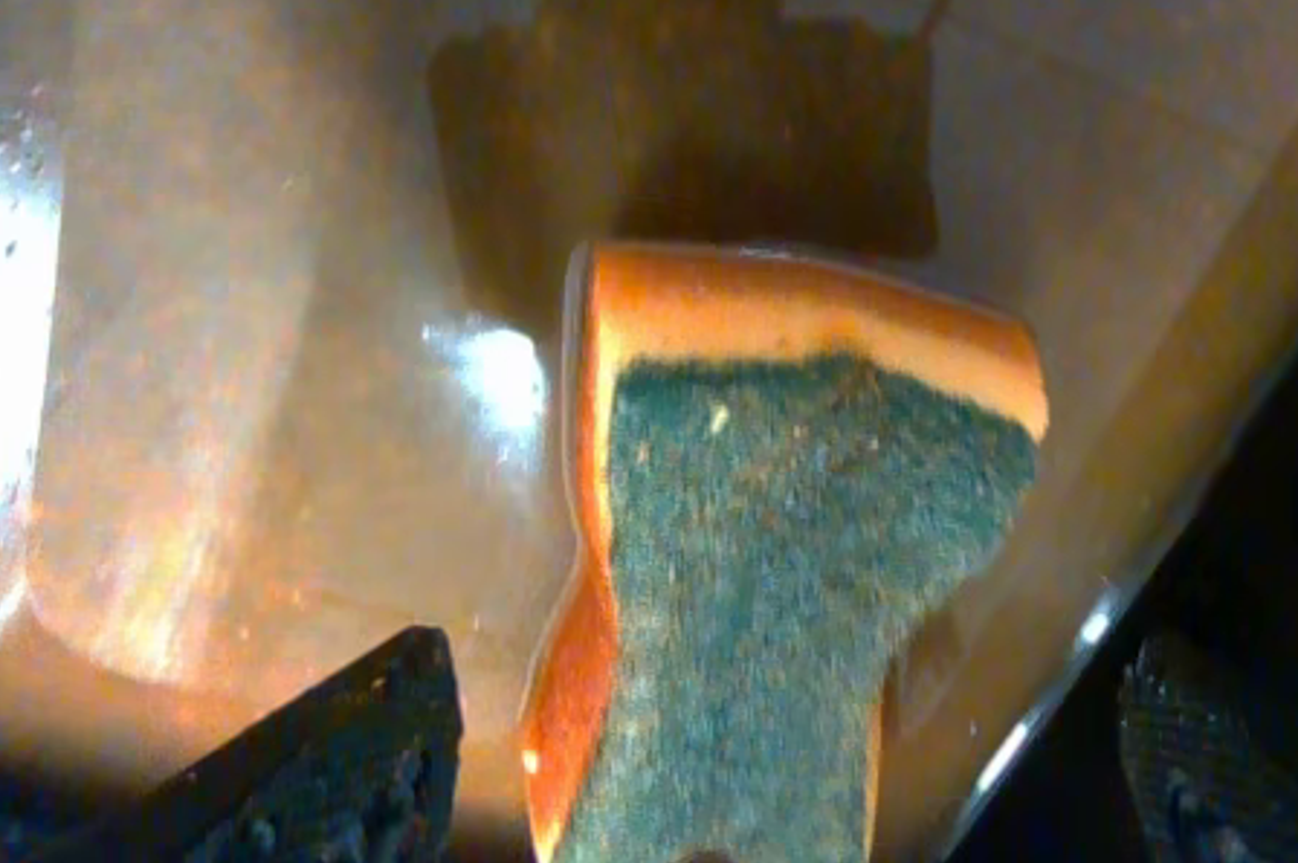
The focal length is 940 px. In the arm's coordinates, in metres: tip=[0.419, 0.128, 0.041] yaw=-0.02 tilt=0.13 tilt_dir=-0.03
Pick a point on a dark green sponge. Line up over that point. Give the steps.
Dark green sponge: pixel (821, 485)
Where the gripper would land: (767, 582)
Error right in the picture ~ 0.006 m
Error up in the picture ~ 0.013 m
Picture right, in the arm's axes = (cos(yaw), sin(yaw)) = (cos(-0.02), sin(-0.02)) = (1.000, -0.020)
Picture up, in the arm's axes = (-sin(yaw), cos(yaw)) = (0.020, 1.000)
Move = error right * picture right + error up * picture up = 0.006 * (1.000, -0.020) + 0.013 * (0.020, 1.000) = (0.006, 0.013) m
New position = tip + move = (0.419, 0.128) + (0.006, 0.013) = (0.425, 0.141) m
Distance to move = sqrt(0.006**2 + 0.013**2) = 0.014 m
Lined up before the move (within 0.02 m)? 0.014 < 0.02, so yes
